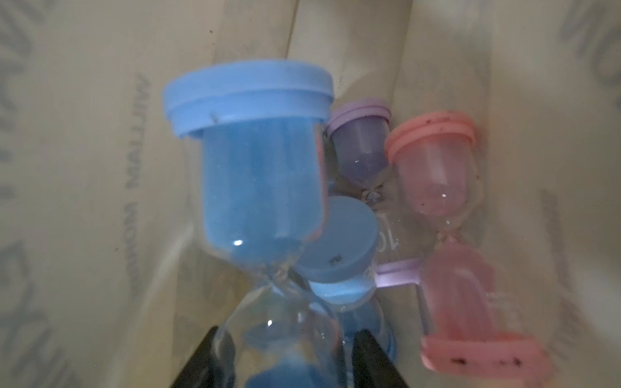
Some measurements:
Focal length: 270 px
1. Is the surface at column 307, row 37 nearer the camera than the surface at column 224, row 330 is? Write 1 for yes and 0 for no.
0
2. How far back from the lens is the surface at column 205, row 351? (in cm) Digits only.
8.4
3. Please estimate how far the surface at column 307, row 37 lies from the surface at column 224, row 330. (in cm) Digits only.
18.6
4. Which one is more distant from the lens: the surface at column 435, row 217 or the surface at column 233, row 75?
surface at column 435, row 217
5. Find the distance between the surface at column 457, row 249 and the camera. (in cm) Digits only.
12.3
